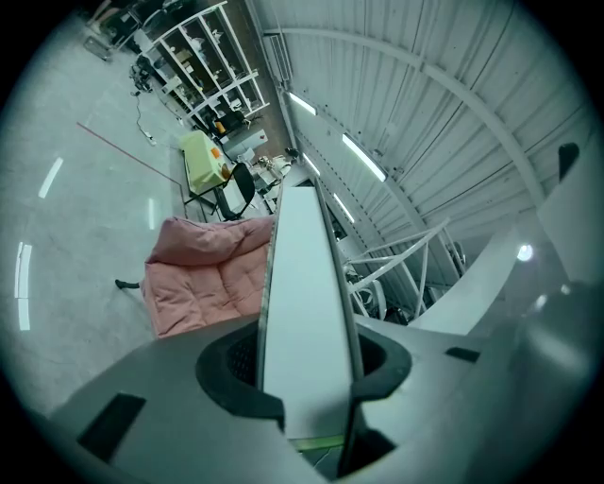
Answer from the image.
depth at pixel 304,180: 5.1 meters.
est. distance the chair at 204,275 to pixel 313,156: 5.4 meters.
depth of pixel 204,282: 0.6 meters.
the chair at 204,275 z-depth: 0.6 meters.
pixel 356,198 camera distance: 4.5 meters.
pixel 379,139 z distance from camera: 2.1 meters.
